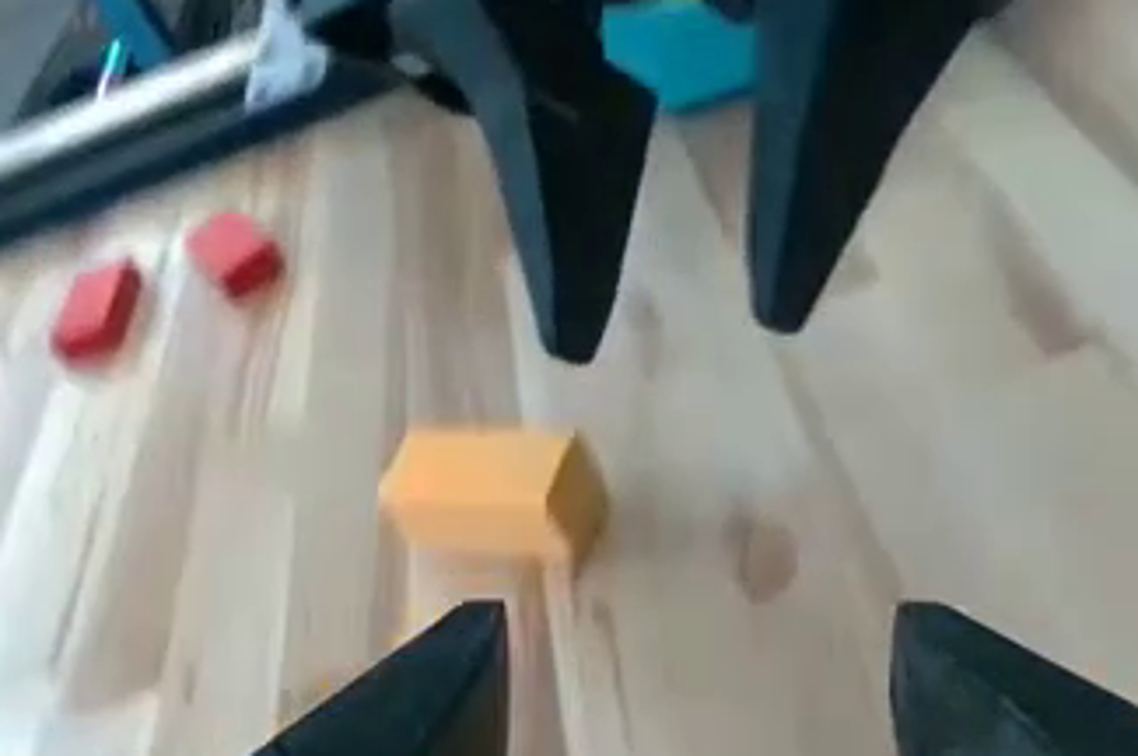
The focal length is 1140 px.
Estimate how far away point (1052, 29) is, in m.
0.457
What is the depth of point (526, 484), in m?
0.327
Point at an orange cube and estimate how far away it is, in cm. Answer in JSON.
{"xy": [491, 488], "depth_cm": 33.1}
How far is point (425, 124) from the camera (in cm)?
58.9
